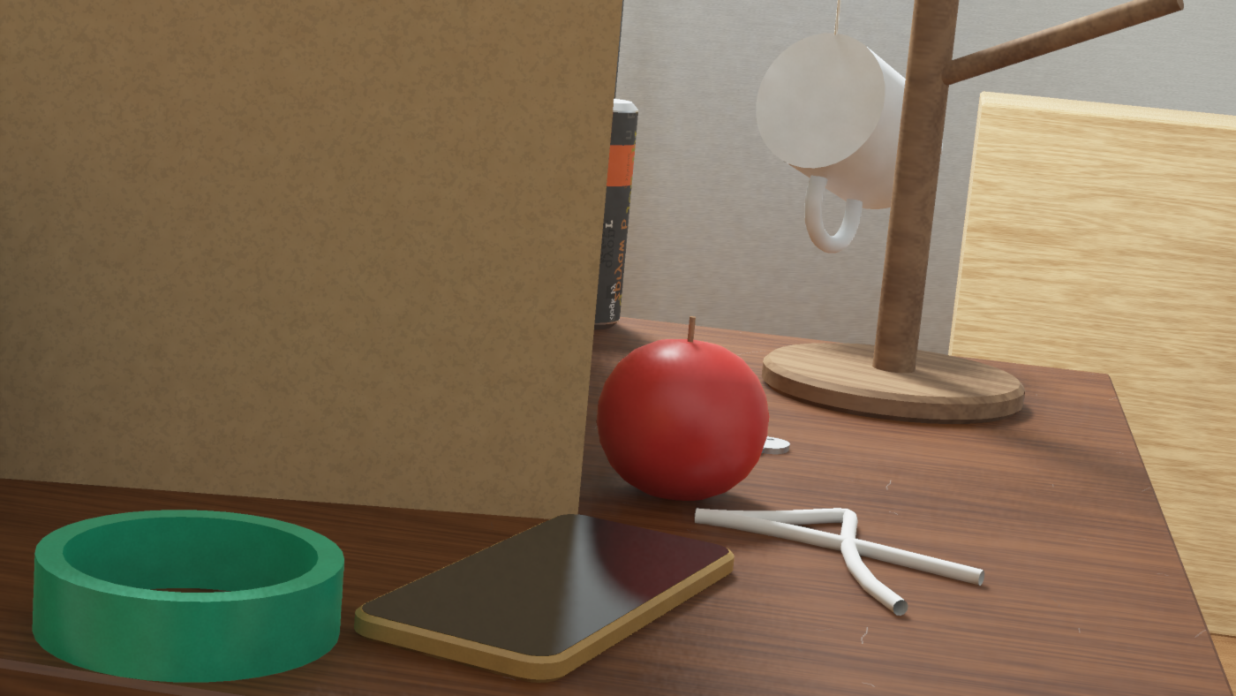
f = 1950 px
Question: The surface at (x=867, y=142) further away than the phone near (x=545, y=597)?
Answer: yes

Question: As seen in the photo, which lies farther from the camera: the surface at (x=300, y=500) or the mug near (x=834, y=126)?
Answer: mug near (x=834, y=126)

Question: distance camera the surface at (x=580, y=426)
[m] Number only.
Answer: 0.745

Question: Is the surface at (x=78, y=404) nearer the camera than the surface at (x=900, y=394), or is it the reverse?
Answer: surface at (x=78, y=404)

